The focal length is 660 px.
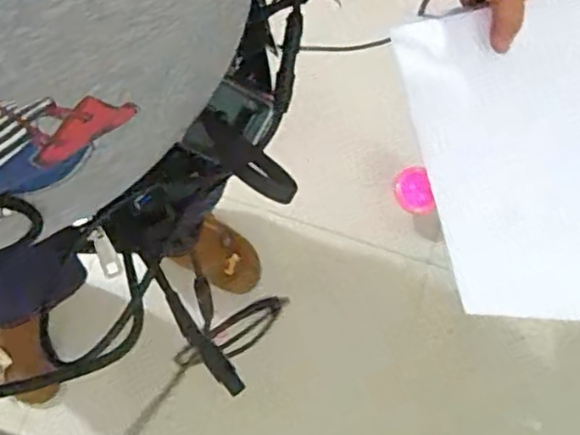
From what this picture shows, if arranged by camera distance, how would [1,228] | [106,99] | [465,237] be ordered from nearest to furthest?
[106,99] → [1,228] → [465,237]

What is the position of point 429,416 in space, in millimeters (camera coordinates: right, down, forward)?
(248, 351, 1236)

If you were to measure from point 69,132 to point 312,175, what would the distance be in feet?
3.634

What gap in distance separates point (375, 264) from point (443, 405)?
28.0 cm

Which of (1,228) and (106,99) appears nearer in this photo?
(106,99)

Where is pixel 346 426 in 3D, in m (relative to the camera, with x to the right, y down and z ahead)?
(0.101, 0.373, 1.249)

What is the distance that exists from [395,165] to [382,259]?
7.33 inches

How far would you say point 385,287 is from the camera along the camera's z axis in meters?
1.303

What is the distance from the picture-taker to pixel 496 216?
0.691 metres

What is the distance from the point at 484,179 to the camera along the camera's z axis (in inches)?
27.02

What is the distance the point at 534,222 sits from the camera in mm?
670

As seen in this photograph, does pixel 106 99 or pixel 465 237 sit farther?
pixel 465 237

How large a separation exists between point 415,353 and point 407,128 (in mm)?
419

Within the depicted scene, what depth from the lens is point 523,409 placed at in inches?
47.96

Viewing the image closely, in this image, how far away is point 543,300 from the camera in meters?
0.688

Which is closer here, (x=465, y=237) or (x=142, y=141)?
(x=142, y=141)

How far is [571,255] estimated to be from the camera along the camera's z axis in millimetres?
660

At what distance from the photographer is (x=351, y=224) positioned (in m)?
1.331

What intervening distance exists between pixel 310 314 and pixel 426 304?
0.220 m

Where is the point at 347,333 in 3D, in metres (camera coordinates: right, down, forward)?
(0.108, 0.217, 1.300)

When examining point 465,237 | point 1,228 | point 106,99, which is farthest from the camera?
point 465,237

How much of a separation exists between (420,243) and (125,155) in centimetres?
102.4

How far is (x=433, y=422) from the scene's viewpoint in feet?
4.042
